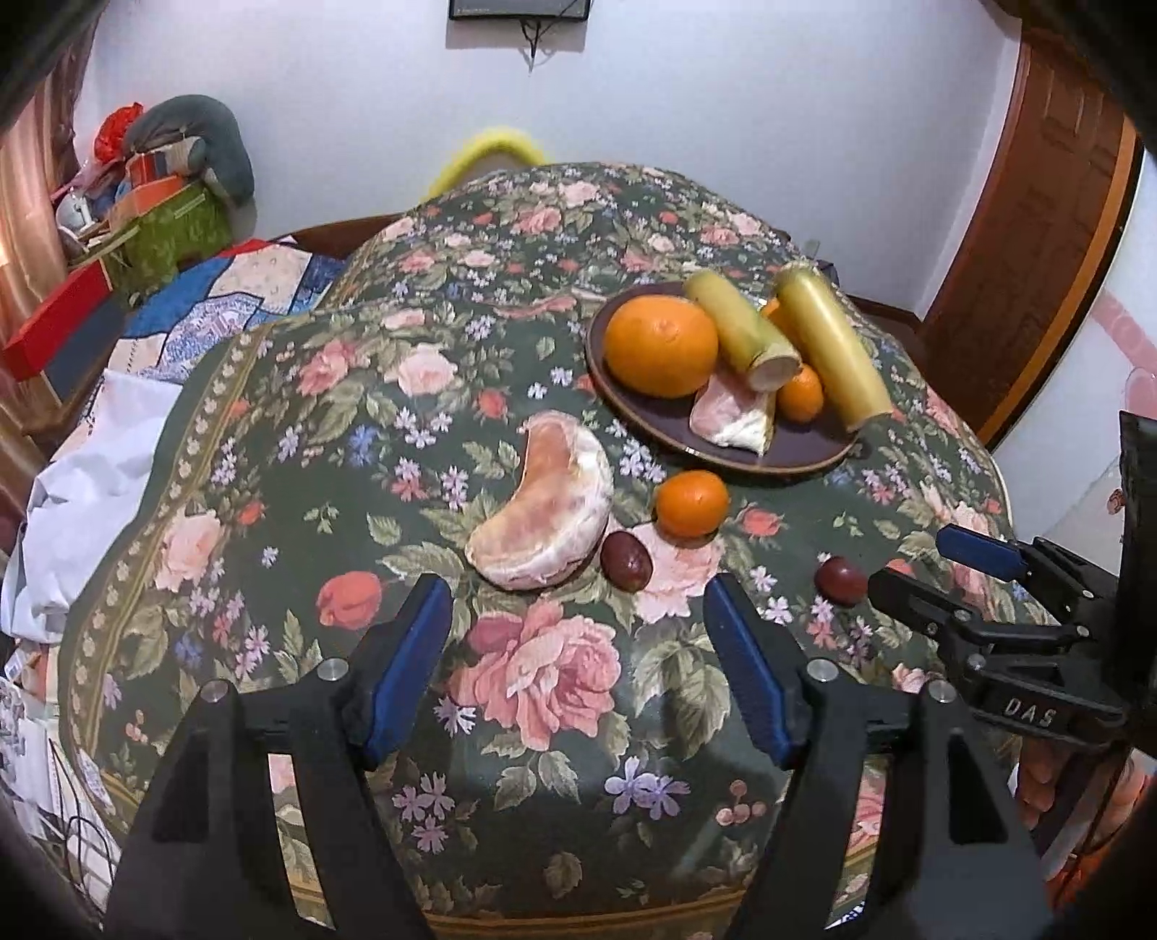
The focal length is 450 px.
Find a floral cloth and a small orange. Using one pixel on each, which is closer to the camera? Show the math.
Floral cloth: at (580, 775), depth ≈ 12.1 cm
Small orange: at (693, 500), depth ≈ 18.7 cm
Comparison: 12.1 < 18.7
Closer: floral cloth
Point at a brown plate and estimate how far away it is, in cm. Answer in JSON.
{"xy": [801, 448], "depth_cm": 24.3}
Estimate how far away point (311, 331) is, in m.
0.279
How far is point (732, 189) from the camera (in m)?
1.309
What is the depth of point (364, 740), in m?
0.059
